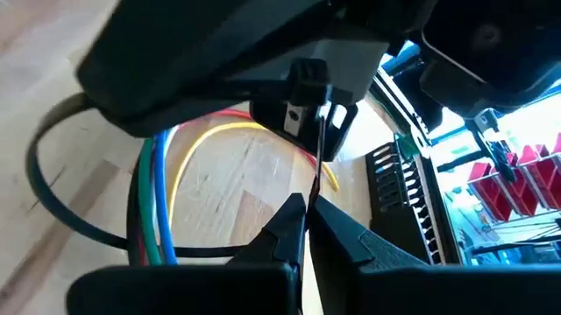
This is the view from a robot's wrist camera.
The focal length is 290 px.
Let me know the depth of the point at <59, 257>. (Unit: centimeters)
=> 11.6
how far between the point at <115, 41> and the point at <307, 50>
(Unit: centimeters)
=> 4.5
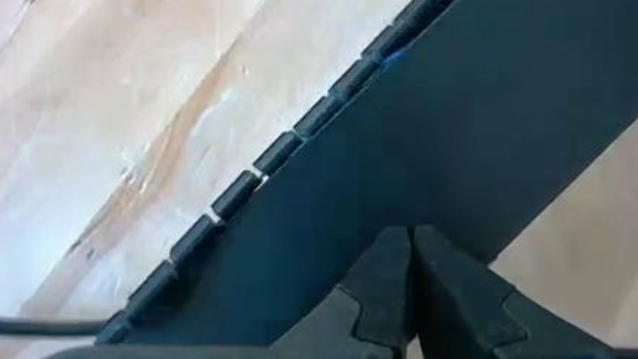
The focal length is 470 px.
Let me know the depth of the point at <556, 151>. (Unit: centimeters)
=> 11.4
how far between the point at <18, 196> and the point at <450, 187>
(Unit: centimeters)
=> 12.3
